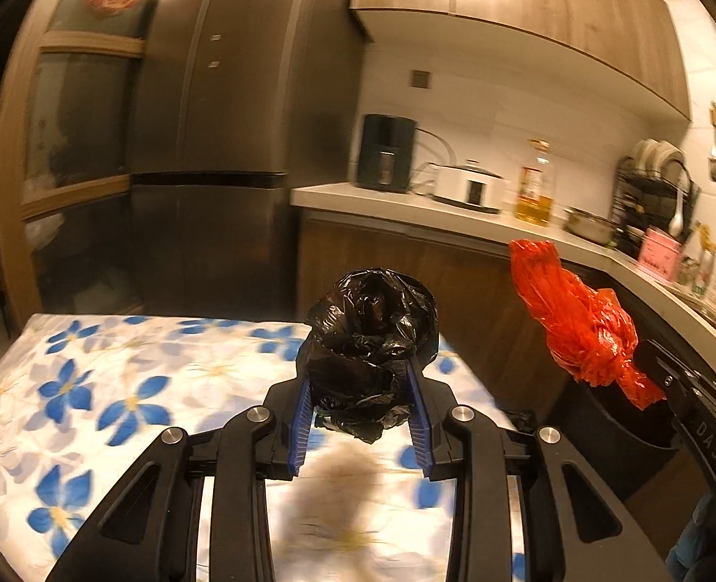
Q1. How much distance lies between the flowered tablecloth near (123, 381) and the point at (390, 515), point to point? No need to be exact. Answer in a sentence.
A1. From the flowered tablecloth near (123, 381) to the point at (390, 515) it is 13 in.

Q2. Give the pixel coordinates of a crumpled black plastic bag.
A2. (369, 343)

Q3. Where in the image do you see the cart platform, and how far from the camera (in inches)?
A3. I can't find the cart platform in this picture.

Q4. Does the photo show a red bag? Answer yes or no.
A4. Yes.

